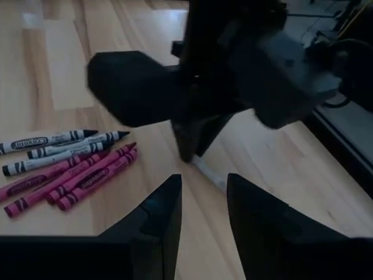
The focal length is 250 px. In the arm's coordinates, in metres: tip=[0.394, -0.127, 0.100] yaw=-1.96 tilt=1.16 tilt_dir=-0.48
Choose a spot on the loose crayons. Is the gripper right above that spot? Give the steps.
Loose crayons: at (55, 168)
Where the gripper would land: (164, 268)
Offset right in the picture: about -0.098 m
Offset up in the picture: about 0.070 m
Picture right, in the arm's axes = (cos(yaw), sin(yaw)) = (cos(-1.96), sin(-1.96)) = (-0.379, -0.925)
Picture up, in the arm's axes = (-sin(yaw), cos(yaw)) = (0.925, -0.379)
Move = offset right * picture right + offset up * picture up = -0.098 * (-0.379, -0.925) + 0.070 * (0.925, -0.379) = (0.102, 0.064) m
New position = tip + move = (0.394, -0.127) + (0.102, 0.064) = (0.496, -0.063) m
Distance to move = sqrt(0.102^2 + 0.064^2) = 0.120 m
Lined up (within 0.02 m)? 0.120 >= 0.02, so no
